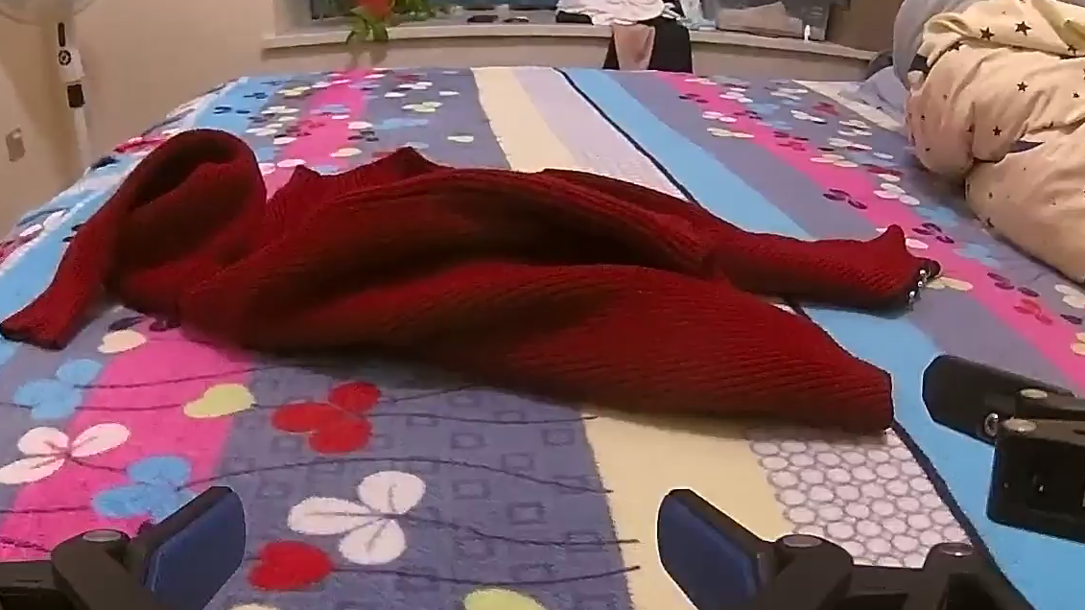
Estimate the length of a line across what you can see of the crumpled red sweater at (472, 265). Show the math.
Actual span ≈ 13.4 cm
Opposite edges: (460, 377), (483, 167)
Span in pixels = √((483 - 460)² + (377 - 167)²) = 211 px
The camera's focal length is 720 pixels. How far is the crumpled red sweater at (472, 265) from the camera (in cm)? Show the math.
Distance = focal length · actual span / span in pixels = 720 · 13.4 / 211 = 45.7 cm
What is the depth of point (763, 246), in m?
0.55
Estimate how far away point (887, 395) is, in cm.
37.9
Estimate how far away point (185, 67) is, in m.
1.96
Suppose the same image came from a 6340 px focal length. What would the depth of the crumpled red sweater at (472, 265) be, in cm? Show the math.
Distance = focal length · actual span / span in pixels = 6340 · 13.4 / 211 = 402.6 cm
